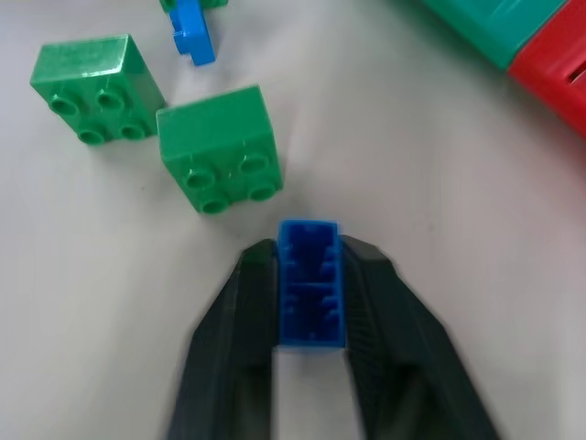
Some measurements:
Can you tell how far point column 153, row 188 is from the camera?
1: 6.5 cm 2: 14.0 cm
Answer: 2: 14.0 cm
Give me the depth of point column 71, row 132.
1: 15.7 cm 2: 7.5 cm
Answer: 1: 15.7 cm
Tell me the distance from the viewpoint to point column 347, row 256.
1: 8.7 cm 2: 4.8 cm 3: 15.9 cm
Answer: 1: 8.7 cm
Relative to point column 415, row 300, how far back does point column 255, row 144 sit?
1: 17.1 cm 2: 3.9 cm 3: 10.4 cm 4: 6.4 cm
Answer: 2: 3.9 cm
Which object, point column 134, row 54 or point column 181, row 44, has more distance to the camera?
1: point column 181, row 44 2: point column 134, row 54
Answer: 1: point column 181, row 44
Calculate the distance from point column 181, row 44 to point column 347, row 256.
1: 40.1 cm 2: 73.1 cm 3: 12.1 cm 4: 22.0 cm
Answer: 3: 12.1 cm
